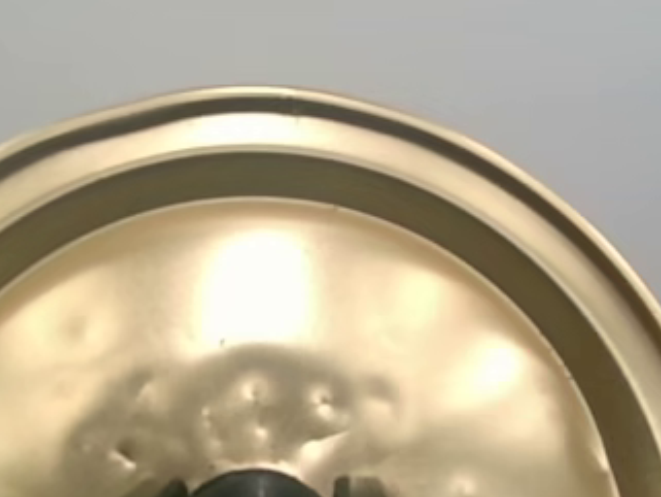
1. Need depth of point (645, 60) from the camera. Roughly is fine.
Somewhere near 25 centimeters.
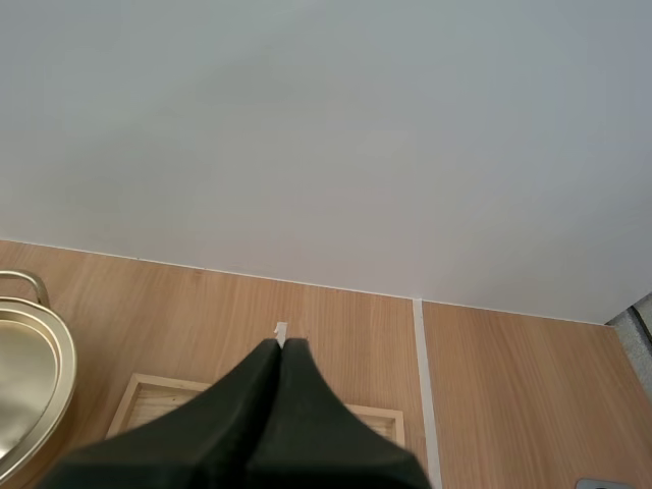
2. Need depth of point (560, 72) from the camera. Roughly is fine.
Somewhere near 27 centimeters.
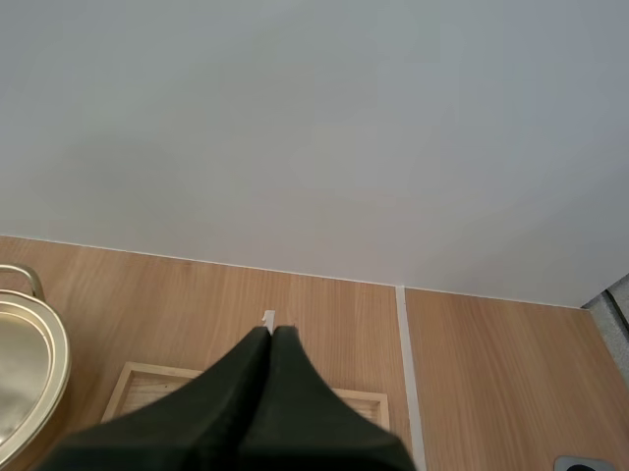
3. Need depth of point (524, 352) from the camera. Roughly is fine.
Somewhere near 46 centimeters.
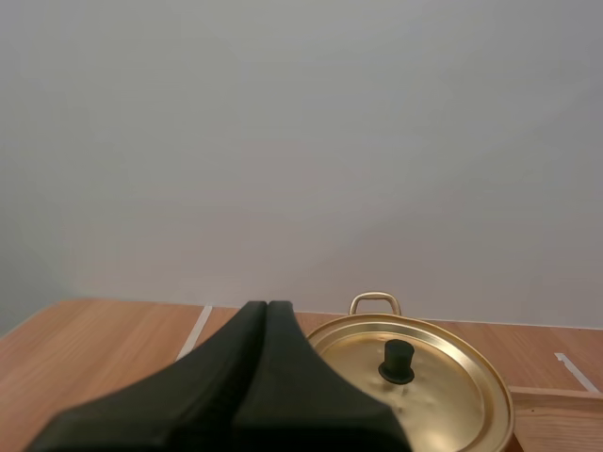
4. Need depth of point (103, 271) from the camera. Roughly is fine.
Somewhere near 50 centimeters.
